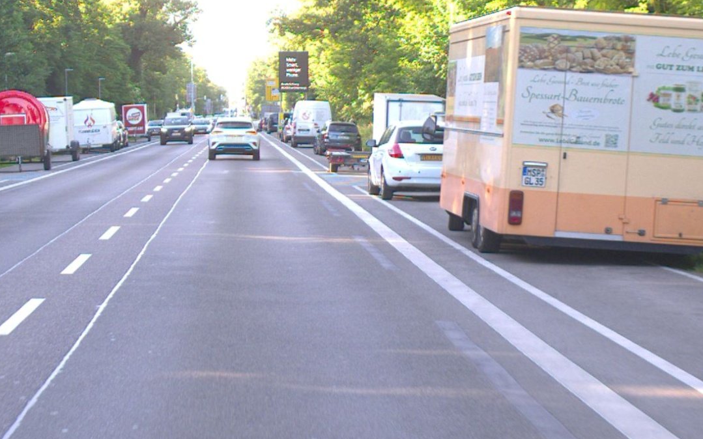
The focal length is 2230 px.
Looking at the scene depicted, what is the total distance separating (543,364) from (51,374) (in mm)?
3085

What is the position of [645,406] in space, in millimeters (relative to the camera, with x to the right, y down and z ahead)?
(1572, 993, 12034)

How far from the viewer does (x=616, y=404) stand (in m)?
12.1

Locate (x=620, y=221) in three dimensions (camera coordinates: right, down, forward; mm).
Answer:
(2847, 23, 23807)

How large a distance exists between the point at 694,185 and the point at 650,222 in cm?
60

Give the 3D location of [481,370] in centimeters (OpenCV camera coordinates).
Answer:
(78, 90, 1346)

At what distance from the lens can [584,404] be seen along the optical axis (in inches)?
473

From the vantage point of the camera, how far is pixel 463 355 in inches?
562

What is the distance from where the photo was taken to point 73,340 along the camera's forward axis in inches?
589

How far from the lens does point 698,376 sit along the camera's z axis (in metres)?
13.5

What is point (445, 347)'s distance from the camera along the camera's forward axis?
14.8m

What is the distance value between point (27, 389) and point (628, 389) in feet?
11.2

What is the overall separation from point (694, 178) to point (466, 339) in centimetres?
907

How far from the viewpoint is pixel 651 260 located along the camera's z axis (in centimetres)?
2483

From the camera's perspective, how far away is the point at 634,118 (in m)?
23.8

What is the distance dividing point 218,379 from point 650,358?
123 inches

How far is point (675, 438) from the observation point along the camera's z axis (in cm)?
1085

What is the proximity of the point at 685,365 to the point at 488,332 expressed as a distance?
220 centimetres
